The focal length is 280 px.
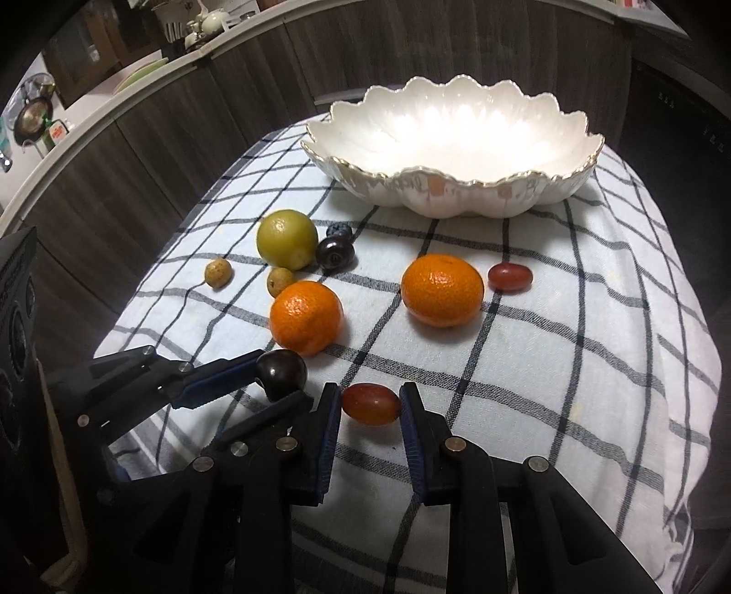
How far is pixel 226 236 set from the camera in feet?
0.879

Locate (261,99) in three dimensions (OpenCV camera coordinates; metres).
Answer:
(-0.391, -0.774, 0.742)

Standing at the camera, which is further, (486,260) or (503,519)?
(486,260)

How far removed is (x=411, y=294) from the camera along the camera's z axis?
0.149 metres

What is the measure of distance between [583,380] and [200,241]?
1.229ft

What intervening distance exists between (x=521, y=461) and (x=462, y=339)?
0.077m

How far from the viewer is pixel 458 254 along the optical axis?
0.192 metres

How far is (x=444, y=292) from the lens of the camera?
0.138m

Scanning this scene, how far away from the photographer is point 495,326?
6.11 inches

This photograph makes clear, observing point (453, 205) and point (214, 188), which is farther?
point (214, 188)

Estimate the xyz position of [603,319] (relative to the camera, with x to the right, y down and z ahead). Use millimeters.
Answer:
(149, 3, 135)

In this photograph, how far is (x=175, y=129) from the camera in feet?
2.037

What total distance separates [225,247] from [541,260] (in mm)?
285

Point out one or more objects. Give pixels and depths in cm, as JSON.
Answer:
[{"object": "checked cloth", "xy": [548, 366], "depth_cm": 13.4}, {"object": "red grape", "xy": [371, 405], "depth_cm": 11.4}, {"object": "empty bowl", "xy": [457, 183], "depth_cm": 14.0}]

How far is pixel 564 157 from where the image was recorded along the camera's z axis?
0.187 m

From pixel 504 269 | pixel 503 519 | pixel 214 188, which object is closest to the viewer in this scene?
pixel 503 519

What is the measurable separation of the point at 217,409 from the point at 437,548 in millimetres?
158

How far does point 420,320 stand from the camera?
15.5 centimetres
